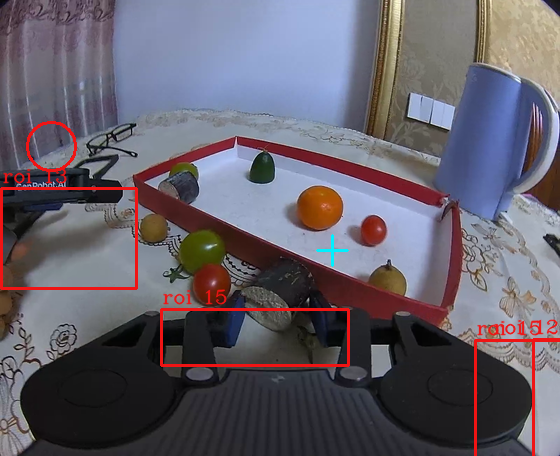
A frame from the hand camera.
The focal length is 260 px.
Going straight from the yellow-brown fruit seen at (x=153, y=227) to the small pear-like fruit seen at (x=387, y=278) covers 19 cm.
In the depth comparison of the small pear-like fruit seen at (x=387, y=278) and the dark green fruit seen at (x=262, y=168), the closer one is the small pear-like fruit.
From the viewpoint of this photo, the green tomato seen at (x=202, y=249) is 18 cm away.
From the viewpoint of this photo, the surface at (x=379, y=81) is 70 cm away.
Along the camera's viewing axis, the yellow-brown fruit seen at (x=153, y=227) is 21 cm out.
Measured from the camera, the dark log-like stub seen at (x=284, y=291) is 15 cm away.
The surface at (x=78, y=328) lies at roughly 14 cm from the camera.
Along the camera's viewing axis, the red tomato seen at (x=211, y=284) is 16 cm out.
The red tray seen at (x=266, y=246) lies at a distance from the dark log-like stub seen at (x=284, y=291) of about 4 cm.
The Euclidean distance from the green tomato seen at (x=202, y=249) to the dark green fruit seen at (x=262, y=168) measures 16 cm.
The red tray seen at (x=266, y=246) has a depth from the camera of 17 cm.
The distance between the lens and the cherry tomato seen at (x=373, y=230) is 22 cm.
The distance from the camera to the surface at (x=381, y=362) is 13 cm.
